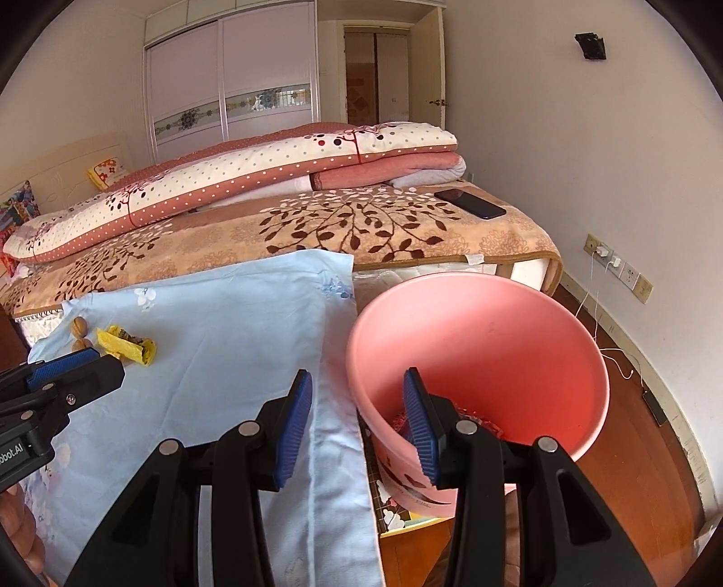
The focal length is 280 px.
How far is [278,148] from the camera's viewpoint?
525 millimetres

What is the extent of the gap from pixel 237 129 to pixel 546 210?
2.550 metres

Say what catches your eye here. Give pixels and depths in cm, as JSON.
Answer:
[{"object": "brown leaf-pattern blanket", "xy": [362, 226], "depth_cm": 44.5}, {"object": "pink bin", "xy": [479, 316], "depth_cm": 29.9}, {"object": "dark phone", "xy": [470, 203], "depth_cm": 49.9}]

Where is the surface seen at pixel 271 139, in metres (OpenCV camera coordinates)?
(-0.473, -0.906, 1.262)

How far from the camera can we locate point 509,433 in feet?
0.982

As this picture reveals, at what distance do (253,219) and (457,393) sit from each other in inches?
18.28

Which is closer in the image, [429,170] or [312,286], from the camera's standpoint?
[312,286]

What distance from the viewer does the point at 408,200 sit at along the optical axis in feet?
1.749

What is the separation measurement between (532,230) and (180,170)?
81.2 cm

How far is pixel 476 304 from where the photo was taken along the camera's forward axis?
0.293 m

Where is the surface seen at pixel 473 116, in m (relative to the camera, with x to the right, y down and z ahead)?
(0.882, -1.469, 1.651)

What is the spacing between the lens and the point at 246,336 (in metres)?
0.272

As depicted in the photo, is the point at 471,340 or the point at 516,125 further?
the point at 516,125

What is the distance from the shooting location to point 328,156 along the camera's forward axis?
0.541 m

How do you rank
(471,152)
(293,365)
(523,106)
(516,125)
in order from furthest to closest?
(471,152)
(516,125)
(523,106)
(293,365)

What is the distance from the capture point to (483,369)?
1.048ft

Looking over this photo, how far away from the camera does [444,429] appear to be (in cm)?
8.0

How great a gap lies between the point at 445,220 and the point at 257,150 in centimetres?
43.6
